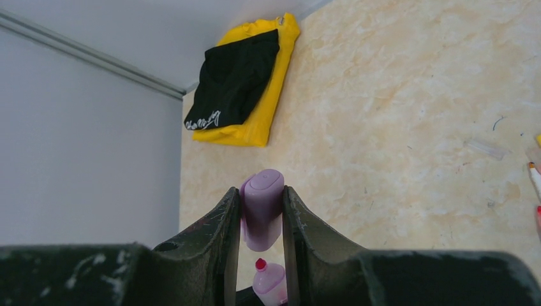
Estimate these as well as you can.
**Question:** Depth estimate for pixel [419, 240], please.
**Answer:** 0.368 metres

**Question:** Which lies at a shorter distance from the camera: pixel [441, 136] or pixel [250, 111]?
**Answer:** pixel [441, 136]

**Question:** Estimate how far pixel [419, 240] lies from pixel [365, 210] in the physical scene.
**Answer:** 0.083 metres

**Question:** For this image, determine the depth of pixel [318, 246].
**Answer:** 0.075 metres

